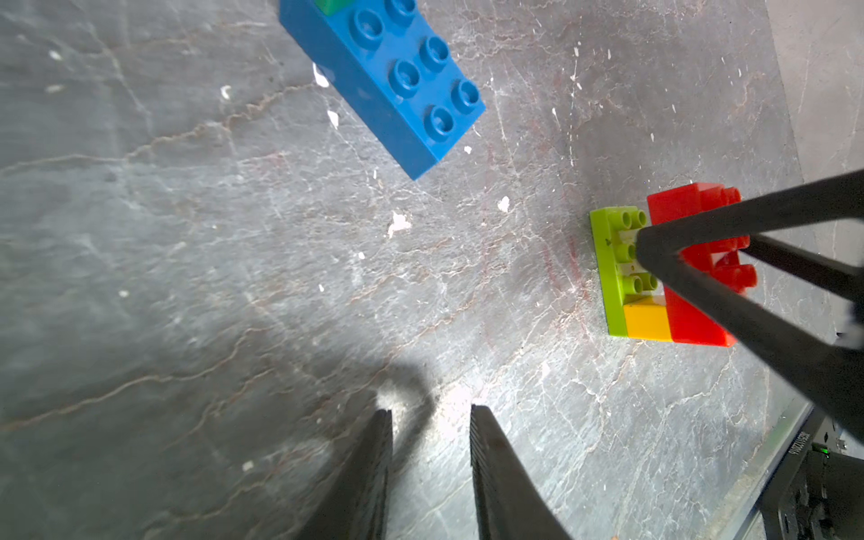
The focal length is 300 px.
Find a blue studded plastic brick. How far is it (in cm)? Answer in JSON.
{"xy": [376, 49], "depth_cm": 9.1}
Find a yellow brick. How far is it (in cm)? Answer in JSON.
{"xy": [646, 317], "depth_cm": 14.3}
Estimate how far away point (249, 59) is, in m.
0.09
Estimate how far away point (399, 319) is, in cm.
10.4
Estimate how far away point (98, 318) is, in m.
0.07
